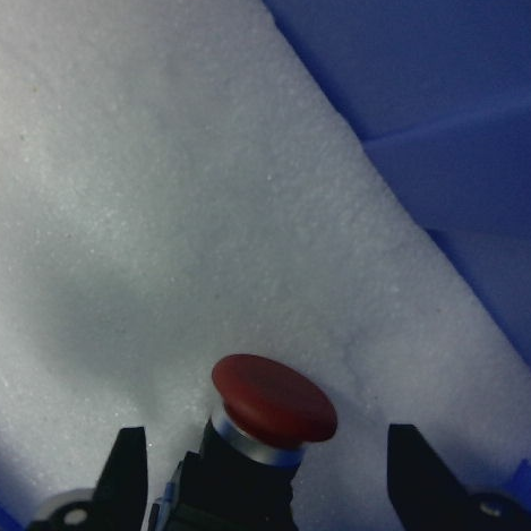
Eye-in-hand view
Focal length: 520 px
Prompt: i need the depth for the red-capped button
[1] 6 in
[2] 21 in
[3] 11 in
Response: [1] 6 in

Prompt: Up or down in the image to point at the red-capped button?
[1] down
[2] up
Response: [2] up

